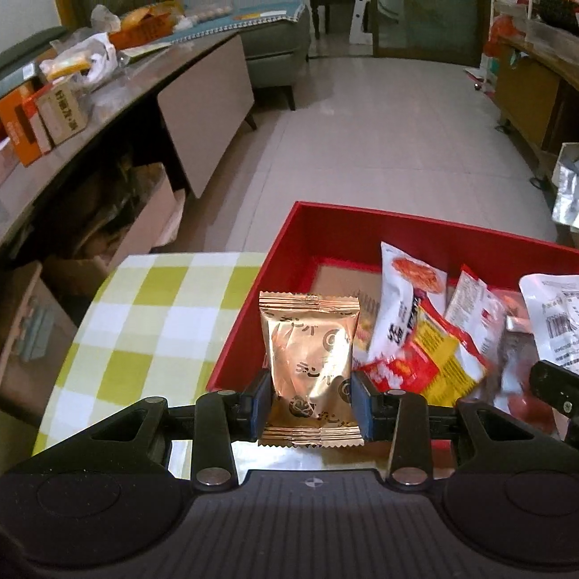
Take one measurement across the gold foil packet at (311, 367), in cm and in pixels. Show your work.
Physical size ≈ 7.4 cm
Opposite edges: (311, 294), (311, 445)
Size in the image = 445 - 294 = 151 px
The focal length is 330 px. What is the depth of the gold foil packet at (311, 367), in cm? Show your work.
Depth = focal length × physical size / size in the image = 330 × 7.4 / 151 = 16.2 cm
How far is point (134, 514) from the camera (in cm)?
4.3
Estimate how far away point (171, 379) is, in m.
0.271
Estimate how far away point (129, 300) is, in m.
0.331
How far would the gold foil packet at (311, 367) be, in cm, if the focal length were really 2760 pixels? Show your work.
Depth = focal length × physical size / size in the image = 2760 × 7.4 / 151 = 135.3 cm
